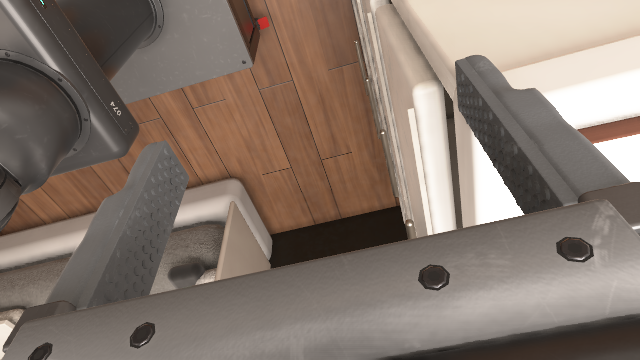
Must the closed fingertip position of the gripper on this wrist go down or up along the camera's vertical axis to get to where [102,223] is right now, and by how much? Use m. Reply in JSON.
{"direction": "down", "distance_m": 0.035}

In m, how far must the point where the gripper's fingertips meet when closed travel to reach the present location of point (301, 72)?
1.30

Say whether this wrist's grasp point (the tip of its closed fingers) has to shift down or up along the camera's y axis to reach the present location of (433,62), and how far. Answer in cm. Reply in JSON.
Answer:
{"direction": "up", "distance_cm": 7.5}

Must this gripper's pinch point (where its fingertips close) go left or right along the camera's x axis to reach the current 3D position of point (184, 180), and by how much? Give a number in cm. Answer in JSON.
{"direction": "left", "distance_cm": 5.1}

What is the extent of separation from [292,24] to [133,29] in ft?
1.90

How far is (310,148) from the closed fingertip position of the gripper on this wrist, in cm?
146.2

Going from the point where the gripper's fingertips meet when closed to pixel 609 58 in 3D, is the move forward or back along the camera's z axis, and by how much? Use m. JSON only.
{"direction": "forward", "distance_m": 0.064}

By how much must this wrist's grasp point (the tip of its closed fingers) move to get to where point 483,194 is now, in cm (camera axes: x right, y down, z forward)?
(10.4, 3.0, 9.2)

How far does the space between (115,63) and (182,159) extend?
0.88 meters

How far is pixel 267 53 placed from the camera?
1.36m

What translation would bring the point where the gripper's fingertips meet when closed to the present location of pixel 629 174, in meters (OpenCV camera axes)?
(0.169, 0.019, 0.060)

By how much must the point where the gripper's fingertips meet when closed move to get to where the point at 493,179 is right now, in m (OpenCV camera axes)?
(0.106, 0.021, 0.082)

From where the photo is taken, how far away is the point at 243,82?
4.658 feet

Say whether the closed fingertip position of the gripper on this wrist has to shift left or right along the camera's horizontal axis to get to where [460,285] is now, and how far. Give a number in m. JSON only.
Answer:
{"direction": "right", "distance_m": 0.025}

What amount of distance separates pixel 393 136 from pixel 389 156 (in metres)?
0.12

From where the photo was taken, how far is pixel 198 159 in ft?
5.33

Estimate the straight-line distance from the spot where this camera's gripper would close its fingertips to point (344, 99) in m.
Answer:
1.36

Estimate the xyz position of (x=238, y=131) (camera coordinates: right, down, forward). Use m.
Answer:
(-0.316, -0.188, 1.547)

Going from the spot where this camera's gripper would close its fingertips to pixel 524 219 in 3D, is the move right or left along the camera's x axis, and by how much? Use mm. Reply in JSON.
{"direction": "right", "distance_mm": 37}

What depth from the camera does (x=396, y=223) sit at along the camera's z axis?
1.75m
